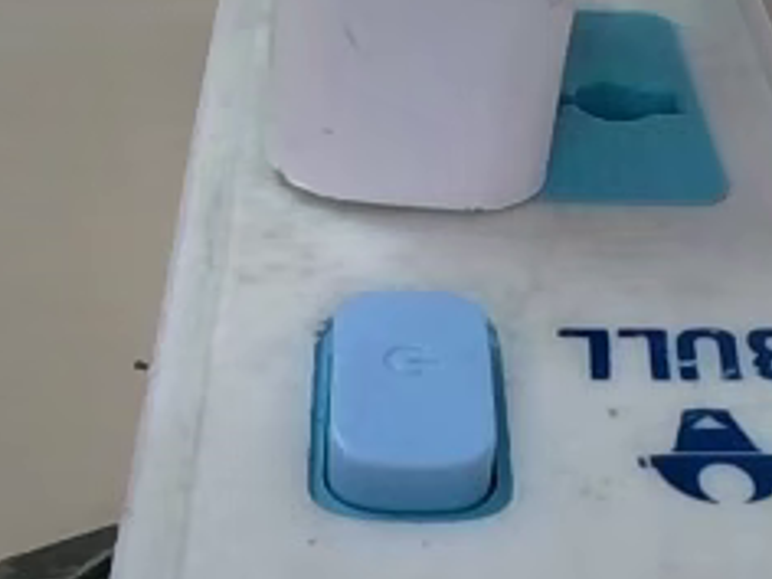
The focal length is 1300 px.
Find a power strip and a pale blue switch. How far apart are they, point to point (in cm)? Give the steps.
Power strip: at (554, 528), depth ≈ 7.8 cm
Pale blue switch: at (407, 381), depth ≈ 8.1 cm
Difference in the image plane ≈ 1.3 cm
Depth difference = 8.1 - 7.8 = 0.3 cm
Straight-line distance = √(difference in the image plane² + depth difference²) = √(1.3² + 0.3²) = 1.3 cm
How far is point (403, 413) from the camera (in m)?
0.079
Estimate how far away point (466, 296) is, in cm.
9.2
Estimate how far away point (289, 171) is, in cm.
9.9
